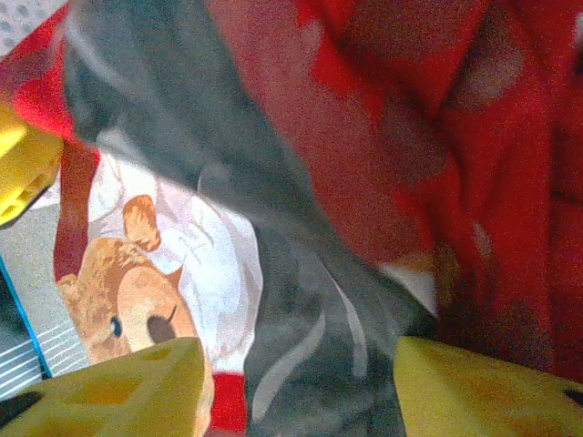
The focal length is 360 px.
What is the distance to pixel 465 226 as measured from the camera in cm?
8.0

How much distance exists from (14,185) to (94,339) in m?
0.093

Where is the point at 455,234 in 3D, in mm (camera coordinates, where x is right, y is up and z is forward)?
(37, -3, 82)

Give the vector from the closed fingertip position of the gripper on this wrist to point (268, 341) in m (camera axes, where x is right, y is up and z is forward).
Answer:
(-0.010, -0.006, 0.029)

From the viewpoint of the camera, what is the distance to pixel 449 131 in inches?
3.15

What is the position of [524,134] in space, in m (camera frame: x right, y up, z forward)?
(0.046, 0.017, 0.070)

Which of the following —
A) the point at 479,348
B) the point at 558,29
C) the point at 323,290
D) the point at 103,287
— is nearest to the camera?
the point at 558,29

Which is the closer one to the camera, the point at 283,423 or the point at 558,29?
the point at 558,29

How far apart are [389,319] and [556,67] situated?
0.065m

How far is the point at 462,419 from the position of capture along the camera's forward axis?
0.192 feet

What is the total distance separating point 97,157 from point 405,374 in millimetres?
158

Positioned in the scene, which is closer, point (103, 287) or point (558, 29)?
point (558, 29)

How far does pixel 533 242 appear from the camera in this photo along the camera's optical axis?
0.072 metres

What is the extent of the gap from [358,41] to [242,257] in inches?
2.99

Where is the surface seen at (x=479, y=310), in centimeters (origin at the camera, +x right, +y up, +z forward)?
(4.4, -2.1, 8.3)

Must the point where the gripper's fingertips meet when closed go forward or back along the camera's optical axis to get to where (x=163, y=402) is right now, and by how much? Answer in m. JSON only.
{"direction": "back", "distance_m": 0.023}

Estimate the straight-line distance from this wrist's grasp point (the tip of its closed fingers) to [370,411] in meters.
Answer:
0.032

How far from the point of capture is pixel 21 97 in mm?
151

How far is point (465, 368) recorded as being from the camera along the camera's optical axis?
0.071 metres

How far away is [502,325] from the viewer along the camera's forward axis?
3.17 inches

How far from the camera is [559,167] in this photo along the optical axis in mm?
69

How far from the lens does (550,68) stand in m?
0.066

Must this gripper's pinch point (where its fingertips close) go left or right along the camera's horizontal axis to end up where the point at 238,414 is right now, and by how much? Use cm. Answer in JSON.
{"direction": "left", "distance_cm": 2.1}

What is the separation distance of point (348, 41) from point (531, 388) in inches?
3.16

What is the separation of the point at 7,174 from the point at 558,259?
9.21 inches

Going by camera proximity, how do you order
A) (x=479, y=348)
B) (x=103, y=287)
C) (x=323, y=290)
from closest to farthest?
1. (x=479, y=348)
2. (x=323, y=290)
3. (x=103, y=287)

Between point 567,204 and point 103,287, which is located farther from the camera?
point 103,287
